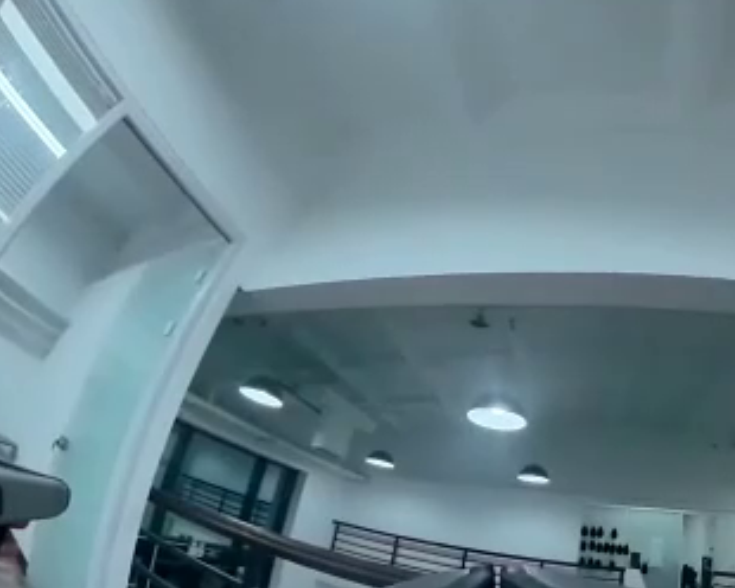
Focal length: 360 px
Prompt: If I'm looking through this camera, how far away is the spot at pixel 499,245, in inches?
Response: About 62.3 inches.

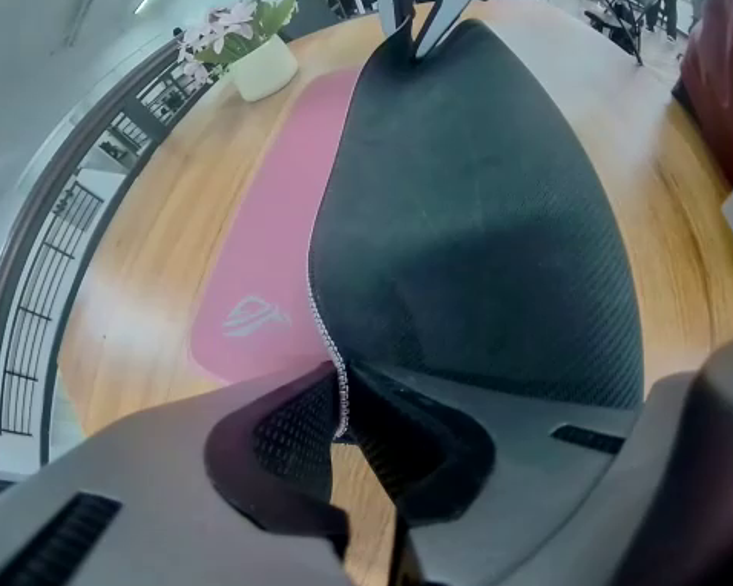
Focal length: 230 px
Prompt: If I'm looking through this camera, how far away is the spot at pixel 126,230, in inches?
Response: About 10.8 inches.

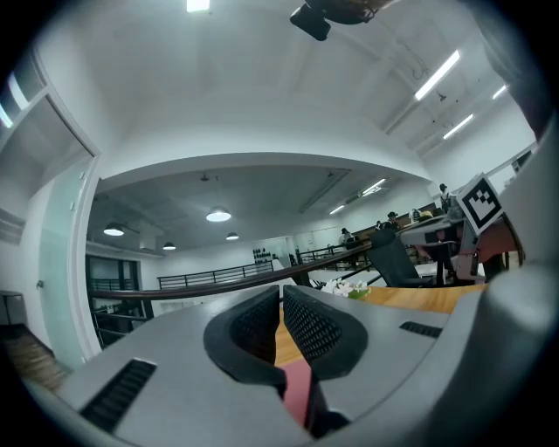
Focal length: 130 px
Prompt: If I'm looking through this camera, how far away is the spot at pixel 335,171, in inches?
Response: About 154.7 inches.

